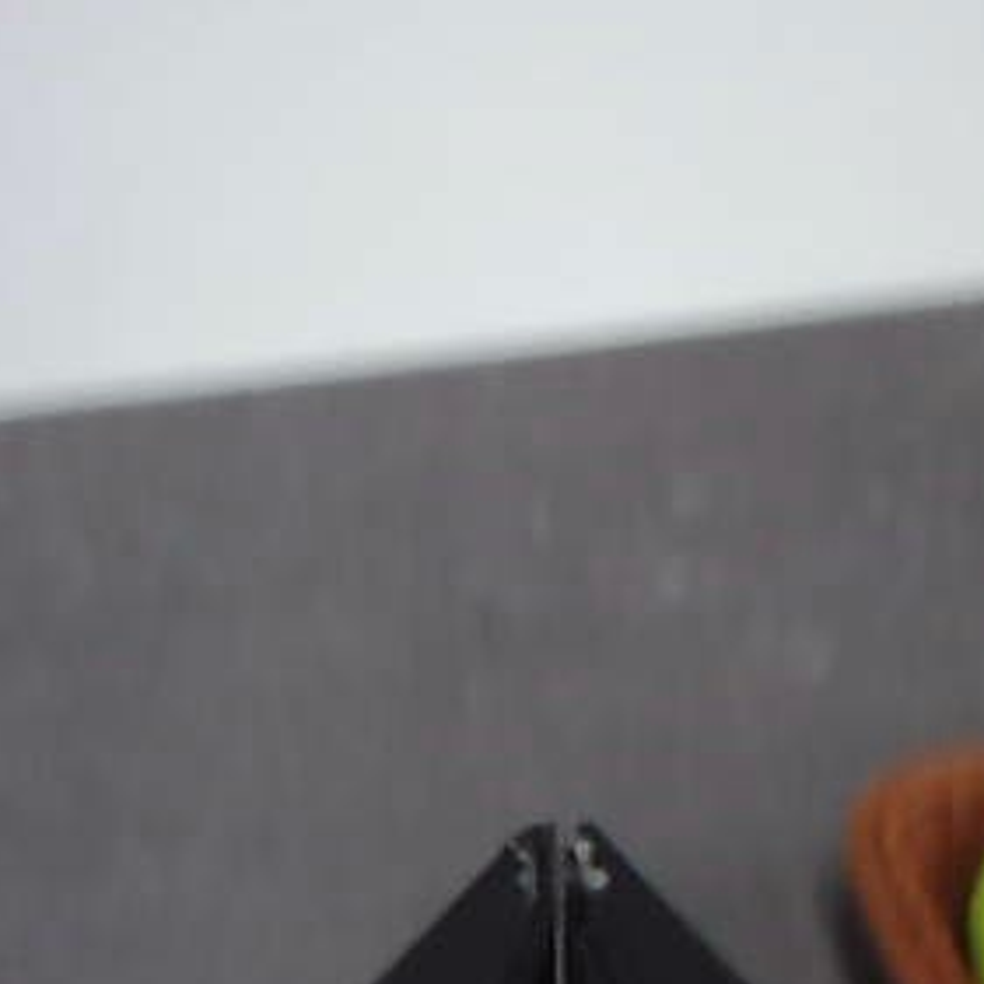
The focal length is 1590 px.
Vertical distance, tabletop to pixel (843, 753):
0 mm
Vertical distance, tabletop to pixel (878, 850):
64 mm
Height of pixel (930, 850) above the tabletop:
51 mm
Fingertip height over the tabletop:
237 mm
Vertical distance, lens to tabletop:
327 mm
